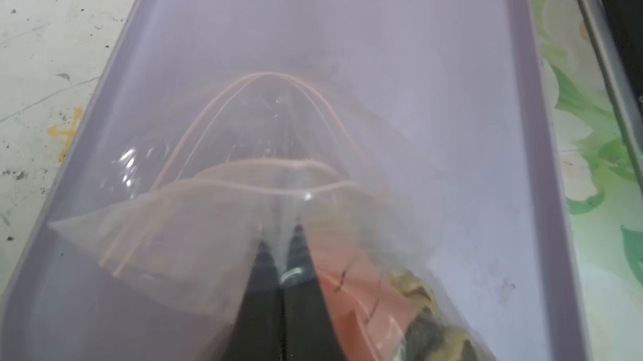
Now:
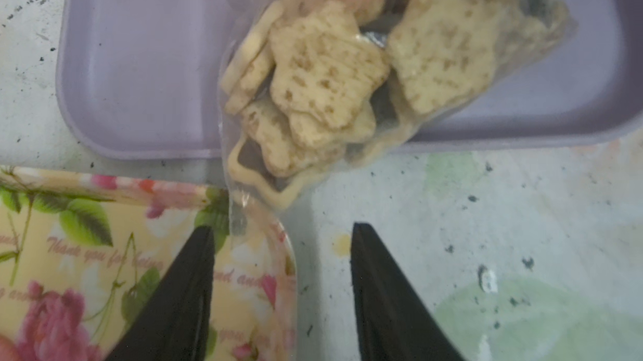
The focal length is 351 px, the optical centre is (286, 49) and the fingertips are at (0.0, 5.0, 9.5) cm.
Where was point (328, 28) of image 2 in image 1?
out of view
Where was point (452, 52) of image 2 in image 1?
out of view
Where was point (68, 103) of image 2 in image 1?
[5, 331]
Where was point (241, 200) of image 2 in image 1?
out of view
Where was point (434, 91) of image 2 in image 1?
out of view
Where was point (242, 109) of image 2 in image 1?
out of view
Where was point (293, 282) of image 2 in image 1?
out of view
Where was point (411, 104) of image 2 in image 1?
out of view
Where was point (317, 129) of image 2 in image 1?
out of view
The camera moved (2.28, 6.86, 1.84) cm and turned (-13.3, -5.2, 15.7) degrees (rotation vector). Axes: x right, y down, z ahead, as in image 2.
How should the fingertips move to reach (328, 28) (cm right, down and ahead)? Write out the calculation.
Same point in image 1: out of view, so can't triangulate
Depth by eye ≈ 9.4 cm
Right of the camera = (x - centre x) · depth / focal length = (328 - 286) · 9.4 / 351 = 1.1 cm
Down from the camera = (y - centre y) · depth / focal length = (28 - 49) · 9.4 / 351 = -0.6 cm
Offset = (right, down, depth) - fingertips = (1.1, -0.6, 9.4) - (0.0, 5.0, 9.5) = (1.1, -5.6, -0.1) cm
Between the fingers? no
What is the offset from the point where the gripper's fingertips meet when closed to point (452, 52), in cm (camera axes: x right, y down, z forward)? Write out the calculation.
Same point in image 1: out of view, so can't triangulate
Depth by eye ≈ 8.9 cm
Right of the camera = (x - centre x) · depth / focal length = (452 - 286) · 8.9 / 351 = 4.2 cm
Down from the camera = (y - centre y) · depth / focal length = (52 - 49) · 8.9 / 351 = 0.1 cm
Offset = (right, down, depth) - fingertips = (4.2, 0.1, 8.9) - (0.0, 5.0, 9.5) = (4.2, -4.9, -0.6) cm
Between the fingers? no
